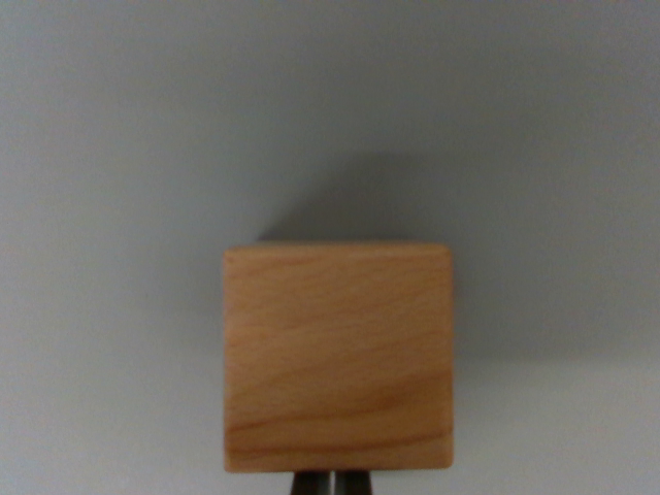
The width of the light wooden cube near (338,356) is 4 centimetres.
